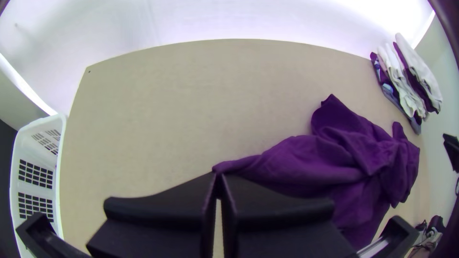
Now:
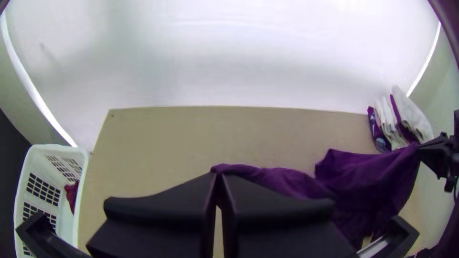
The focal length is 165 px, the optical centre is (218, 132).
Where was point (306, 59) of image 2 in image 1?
out of view
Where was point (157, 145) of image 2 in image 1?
[133, 88]
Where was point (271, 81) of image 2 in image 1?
[261, 13]
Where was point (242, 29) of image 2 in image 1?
out of view
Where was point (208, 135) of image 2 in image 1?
[190, 69]
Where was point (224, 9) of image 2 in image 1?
out of view
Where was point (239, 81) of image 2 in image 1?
[224, 14]
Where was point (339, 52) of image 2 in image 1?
out of view
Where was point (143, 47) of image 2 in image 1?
out of view
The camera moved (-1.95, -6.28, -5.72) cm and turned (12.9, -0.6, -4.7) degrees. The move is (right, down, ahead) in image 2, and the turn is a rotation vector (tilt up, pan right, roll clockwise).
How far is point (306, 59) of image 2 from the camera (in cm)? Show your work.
In image 1: out of view, so can't triangulate
Depth ≈ 37.2 cm
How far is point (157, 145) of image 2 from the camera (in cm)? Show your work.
In image 1: (133, 88)
Lens distortion: too large to triangulate
Depth ≈ 35.7 cm
